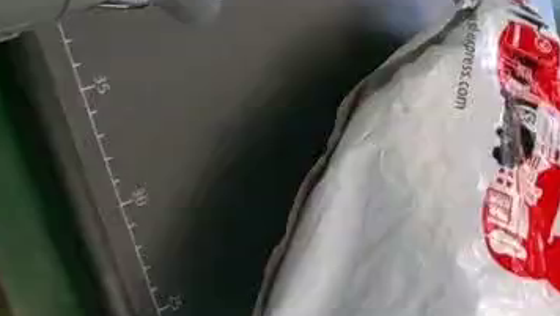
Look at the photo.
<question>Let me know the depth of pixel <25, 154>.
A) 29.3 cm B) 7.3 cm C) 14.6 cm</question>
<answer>A)</answer>
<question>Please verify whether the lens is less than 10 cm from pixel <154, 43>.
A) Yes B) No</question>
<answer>B)</answer>
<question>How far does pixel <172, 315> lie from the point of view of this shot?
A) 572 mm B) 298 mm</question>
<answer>B)</answer>
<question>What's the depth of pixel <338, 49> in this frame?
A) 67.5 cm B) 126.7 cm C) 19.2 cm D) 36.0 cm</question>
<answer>D)</answer>
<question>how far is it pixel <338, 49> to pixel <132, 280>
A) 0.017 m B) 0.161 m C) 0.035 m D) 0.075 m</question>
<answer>B)</answer>
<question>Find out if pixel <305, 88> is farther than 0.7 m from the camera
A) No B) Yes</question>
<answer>A)</answer>
